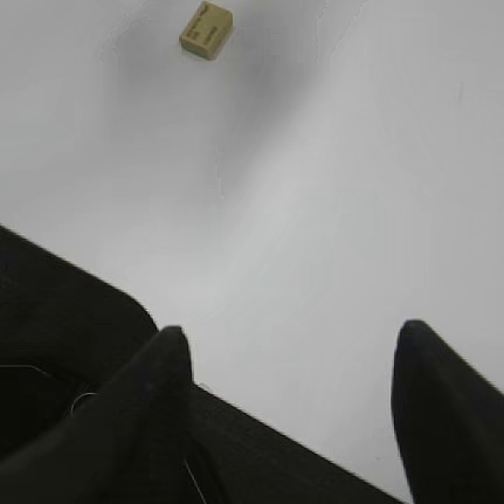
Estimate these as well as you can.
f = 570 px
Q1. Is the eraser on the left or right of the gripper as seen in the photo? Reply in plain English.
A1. The side of the gripper that the eraser is on is the left.

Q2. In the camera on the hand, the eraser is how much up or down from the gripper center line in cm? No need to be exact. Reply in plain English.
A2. Looking through the wrist camera, the vertical separation between the gripper's forward line and the eraser is 5 cm up.

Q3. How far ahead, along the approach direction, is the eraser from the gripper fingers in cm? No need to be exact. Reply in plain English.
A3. The axial distance from the jaws to the eraser is 29 cm.

